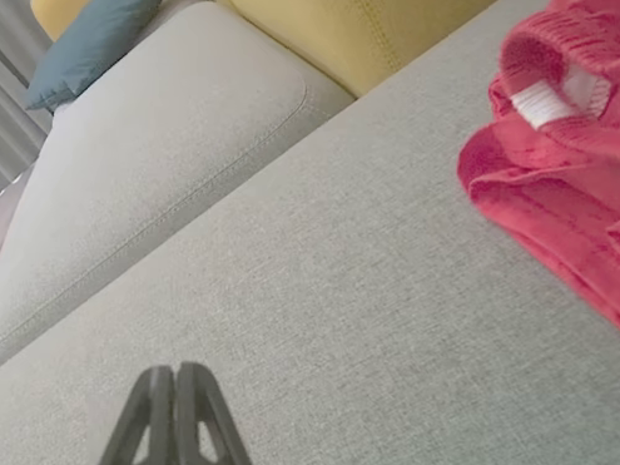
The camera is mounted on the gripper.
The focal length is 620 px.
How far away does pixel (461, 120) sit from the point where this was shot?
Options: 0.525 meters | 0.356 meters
0.356 meters
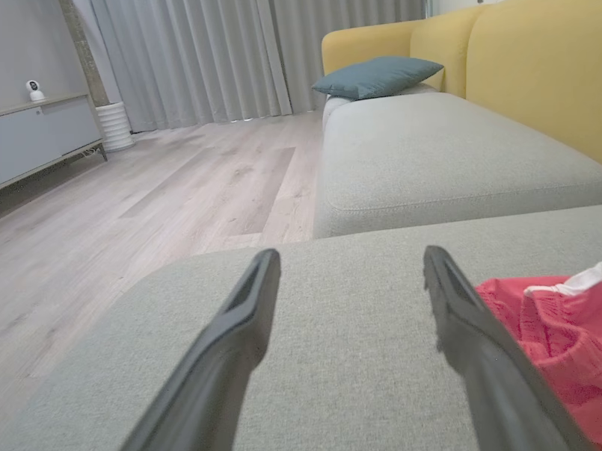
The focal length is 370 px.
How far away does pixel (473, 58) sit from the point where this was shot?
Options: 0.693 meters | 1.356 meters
1.356 meters
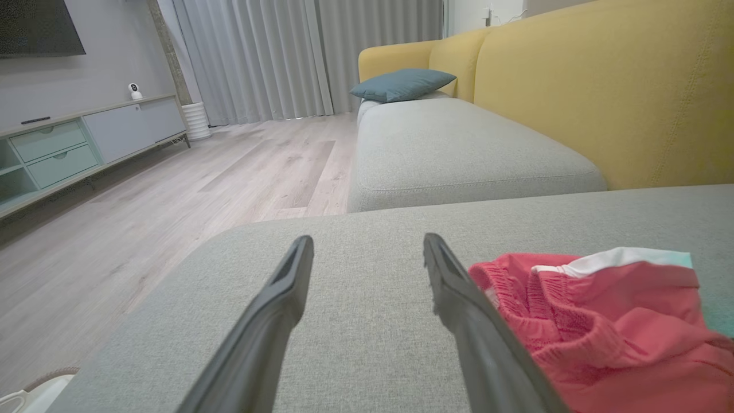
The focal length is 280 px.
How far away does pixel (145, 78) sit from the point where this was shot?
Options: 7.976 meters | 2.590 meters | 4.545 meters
2.590 meters
